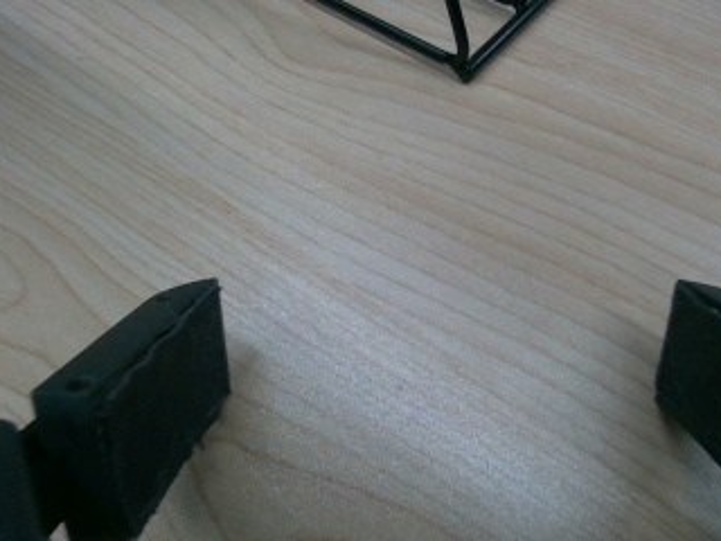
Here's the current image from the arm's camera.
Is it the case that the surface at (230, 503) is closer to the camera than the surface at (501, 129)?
yes
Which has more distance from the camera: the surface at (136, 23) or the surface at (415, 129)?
the surface at (136, 23)
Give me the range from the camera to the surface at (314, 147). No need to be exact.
13 centimetres
